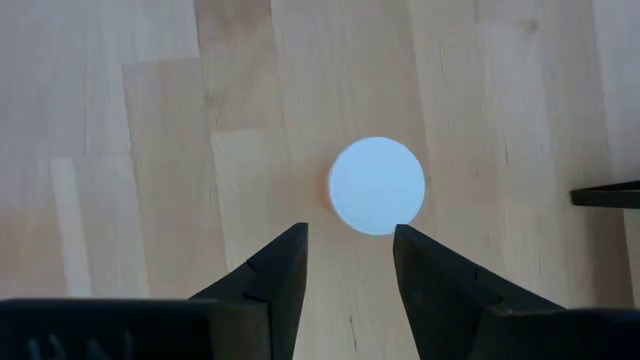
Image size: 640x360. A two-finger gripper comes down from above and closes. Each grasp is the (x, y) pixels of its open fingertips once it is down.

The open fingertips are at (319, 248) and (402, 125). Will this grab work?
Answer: Yes

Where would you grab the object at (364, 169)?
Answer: [[360, 124], [361, 247]]

